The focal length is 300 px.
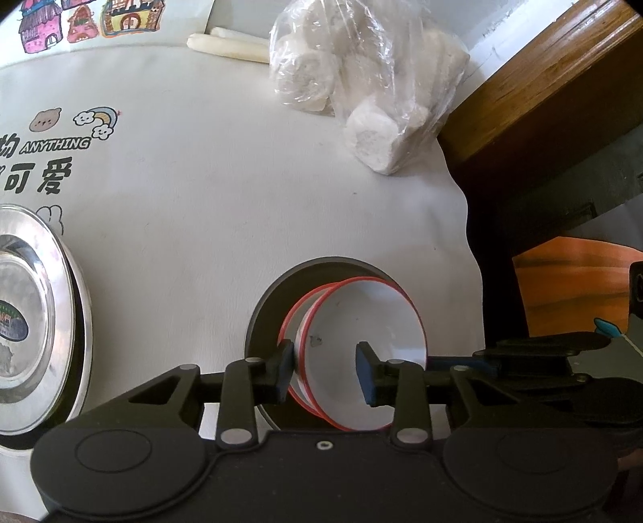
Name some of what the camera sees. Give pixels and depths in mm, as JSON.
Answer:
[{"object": "plate", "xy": [265, 305], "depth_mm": 162}, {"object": "stacked bowls", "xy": [373, 322], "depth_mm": 181}]

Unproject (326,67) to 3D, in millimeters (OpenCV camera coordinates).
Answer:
(0, -203, 240)

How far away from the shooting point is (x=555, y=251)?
0.430 meters

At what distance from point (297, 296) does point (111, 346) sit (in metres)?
0.135

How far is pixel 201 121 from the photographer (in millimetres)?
238

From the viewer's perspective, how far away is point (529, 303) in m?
0.489

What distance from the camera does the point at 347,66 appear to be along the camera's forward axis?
9.42 inches

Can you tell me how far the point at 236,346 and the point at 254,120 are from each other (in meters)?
0.213

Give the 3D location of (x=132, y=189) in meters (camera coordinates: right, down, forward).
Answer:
(-0.154, -0.069, 0.196)

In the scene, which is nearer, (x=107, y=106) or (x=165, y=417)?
(x=165, y=417)

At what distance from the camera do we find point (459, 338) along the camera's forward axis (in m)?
0.284

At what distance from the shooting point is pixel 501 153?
336mm

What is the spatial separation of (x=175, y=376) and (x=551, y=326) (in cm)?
59.6

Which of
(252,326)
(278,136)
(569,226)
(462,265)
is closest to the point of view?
(252,326)

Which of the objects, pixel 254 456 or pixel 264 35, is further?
pixel 264 35

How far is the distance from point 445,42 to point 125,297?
1.220 ft

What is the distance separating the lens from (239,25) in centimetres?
25.4

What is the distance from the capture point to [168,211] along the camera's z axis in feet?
0.672
